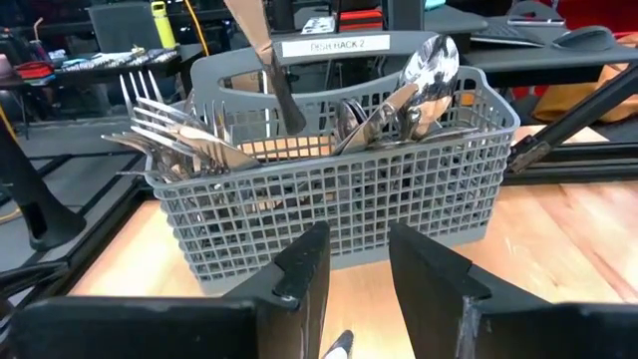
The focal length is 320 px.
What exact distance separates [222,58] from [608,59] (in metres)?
0.76

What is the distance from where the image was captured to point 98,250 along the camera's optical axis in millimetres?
366

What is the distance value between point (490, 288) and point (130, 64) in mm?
1776

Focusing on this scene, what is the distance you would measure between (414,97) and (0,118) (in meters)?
1.97

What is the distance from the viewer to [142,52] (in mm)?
1688

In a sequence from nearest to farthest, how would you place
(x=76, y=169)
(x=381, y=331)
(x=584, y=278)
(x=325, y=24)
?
(x=381, y=331) → (x=584, y=278) → (x=325, y=24) → (x=76, y=169)

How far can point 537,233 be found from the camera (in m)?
0.34

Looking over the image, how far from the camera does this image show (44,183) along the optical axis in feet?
5.18

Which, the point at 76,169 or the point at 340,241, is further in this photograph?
the point at 76,169

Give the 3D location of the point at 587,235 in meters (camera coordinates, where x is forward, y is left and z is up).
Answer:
(0.337, -0.280, -0.056)

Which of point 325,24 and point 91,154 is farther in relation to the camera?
point 91,154

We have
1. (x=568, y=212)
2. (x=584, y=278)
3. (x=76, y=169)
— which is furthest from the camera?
(x=76, y=169)

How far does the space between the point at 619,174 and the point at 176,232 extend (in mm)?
521

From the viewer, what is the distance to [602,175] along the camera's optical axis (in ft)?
1.35

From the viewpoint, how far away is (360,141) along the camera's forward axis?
24.7 cm

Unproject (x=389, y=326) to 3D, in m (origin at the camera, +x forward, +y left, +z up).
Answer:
(0.270, -0.056, -0.121)

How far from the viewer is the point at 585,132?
52.7 cm

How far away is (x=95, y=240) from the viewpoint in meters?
0.37

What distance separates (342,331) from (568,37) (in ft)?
2.66

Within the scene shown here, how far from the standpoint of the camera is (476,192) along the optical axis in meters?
0.30

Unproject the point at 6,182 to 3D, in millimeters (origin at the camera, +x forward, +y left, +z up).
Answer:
(1466, 1445, -1)

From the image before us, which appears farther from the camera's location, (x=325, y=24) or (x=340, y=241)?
(x=325, y=24)

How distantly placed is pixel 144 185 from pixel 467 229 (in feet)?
1.38
